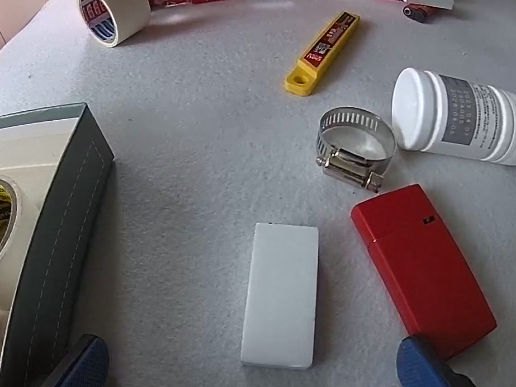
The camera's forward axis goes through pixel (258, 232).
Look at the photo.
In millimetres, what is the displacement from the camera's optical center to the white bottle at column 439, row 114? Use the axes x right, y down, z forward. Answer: 78, -52, 121
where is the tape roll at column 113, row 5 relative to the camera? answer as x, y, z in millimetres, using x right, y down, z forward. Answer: -88, -147, 167
